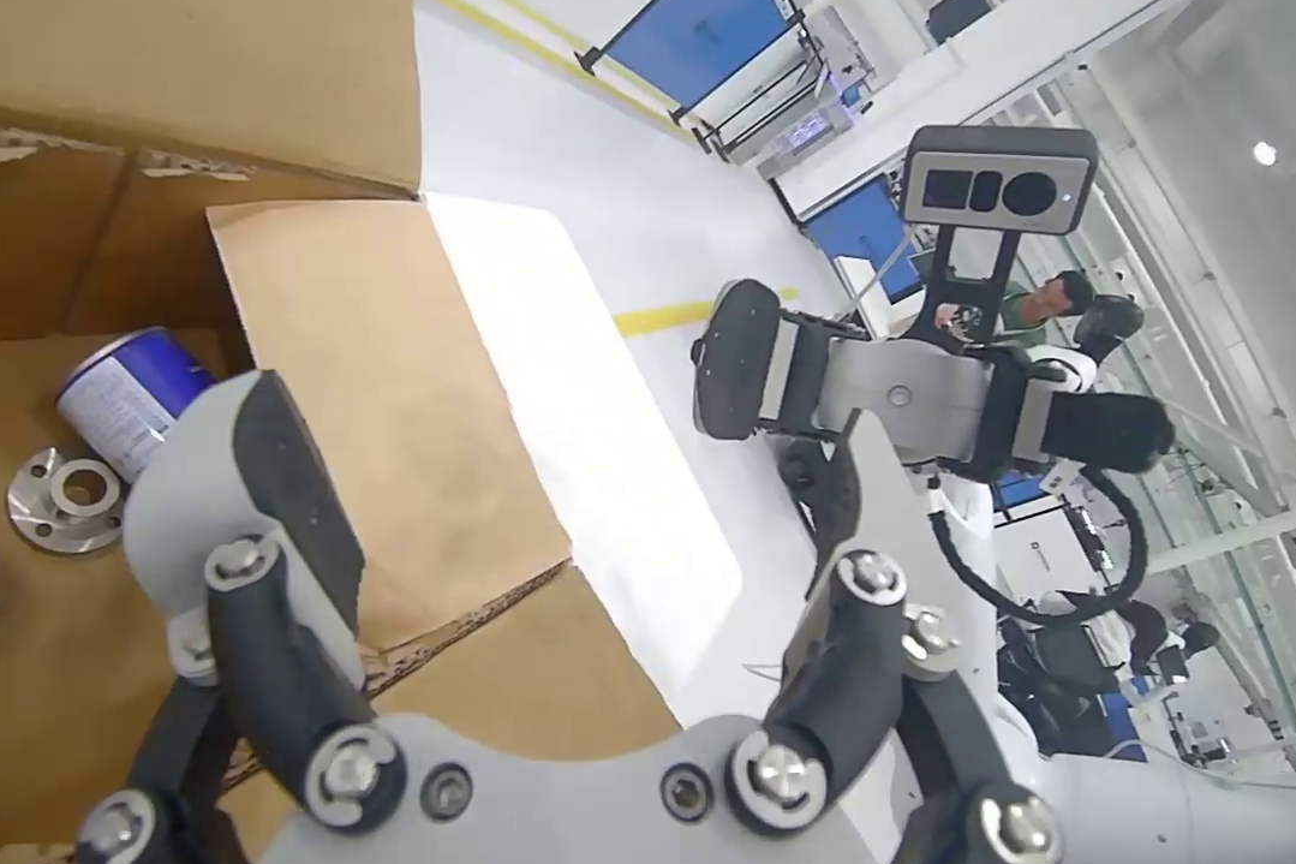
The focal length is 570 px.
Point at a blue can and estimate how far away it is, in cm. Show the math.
Location: (136, 386)
Endpoints: (87, 442), (180, 345)
Size in pixels = sqrt((180 - 87)^2 + (442 - 345)^2) = 134 px
Actual size: about 6.4 cm
Distance = focal length * actual size / size in pixels = 570 * 6.4 / 134 = 27.2 cm
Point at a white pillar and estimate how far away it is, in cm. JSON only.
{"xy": [1032, 42], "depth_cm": 422.7}
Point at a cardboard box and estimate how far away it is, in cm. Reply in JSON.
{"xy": [51, 42], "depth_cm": 19.4}
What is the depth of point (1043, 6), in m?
4.120
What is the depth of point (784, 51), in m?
4.065
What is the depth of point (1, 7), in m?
0.181
